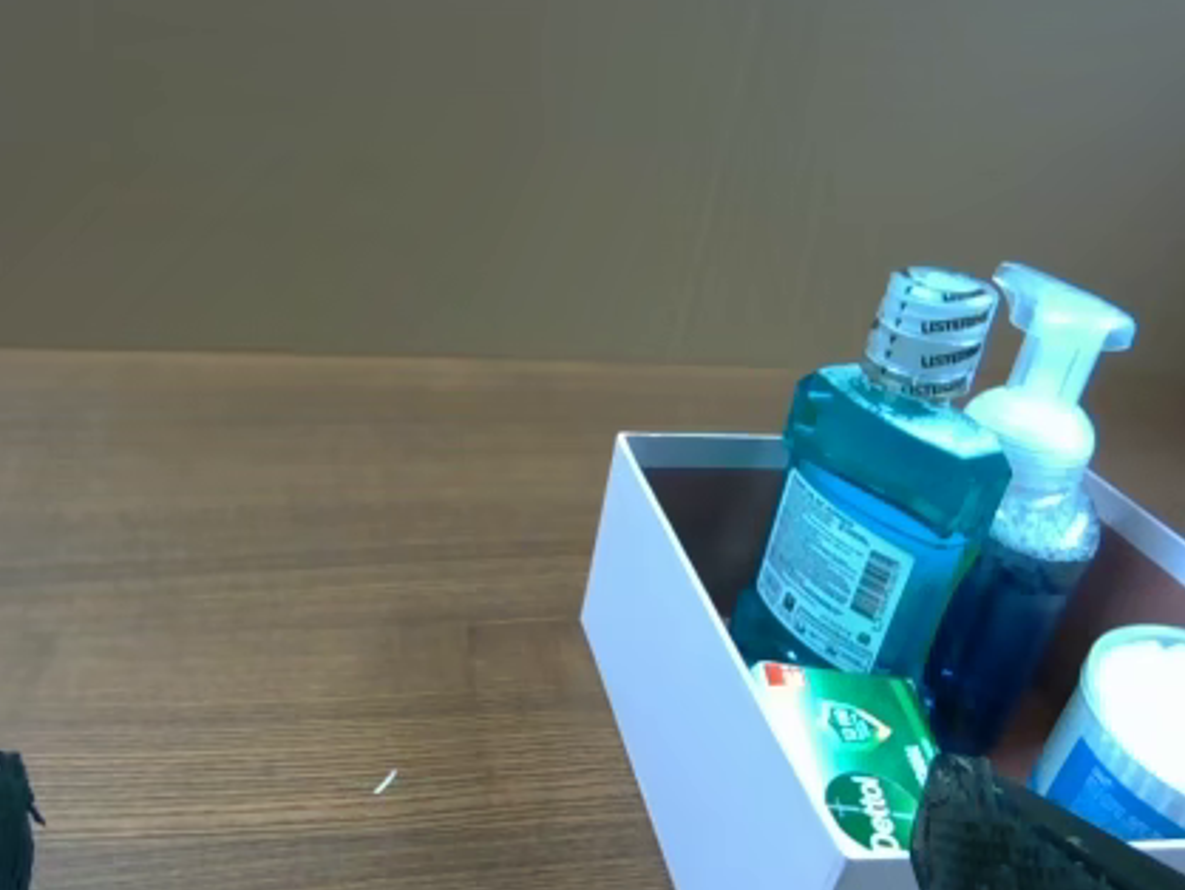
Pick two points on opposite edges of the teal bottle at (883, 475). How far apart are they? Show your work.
Actual span: about 6.8 cm
Edge pixels: (790, 449), (995, 507)
Apparent span = sqrt((995 - 790)^2 + (507 - 449)^2) = 213 px
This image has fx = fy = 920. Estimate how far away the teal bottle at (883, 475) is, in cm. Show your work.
Depth = focal length * actual span / apparent span = 920 * 6.8 / 213 = 29.4 cm
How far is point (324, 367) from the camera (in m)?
0.603
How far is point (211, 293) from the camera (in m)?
0.587
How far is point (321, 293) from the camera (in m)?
0.598
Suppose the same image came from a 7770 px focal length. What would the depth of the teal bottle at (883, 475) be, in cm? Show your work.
Depth = focal length * actual span / apparent span = 7770 * 6.8 / 213 = 248.1 cm
